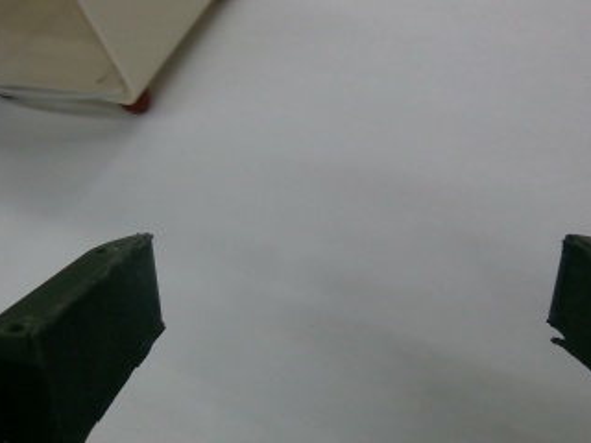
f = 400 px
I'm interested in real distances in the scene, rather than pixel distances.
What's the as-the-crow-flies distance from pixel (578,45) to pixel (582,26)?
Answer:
0.017m
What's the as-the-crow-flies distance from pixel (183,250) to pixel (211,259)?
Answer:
0.014m
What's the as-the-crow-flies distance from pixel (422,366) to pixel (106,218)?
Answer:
0.149m
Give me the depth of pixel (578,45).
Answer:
0.202m
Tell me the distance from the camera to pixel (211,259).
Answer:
0.166m
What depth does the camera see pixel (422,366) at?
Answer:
0.129m
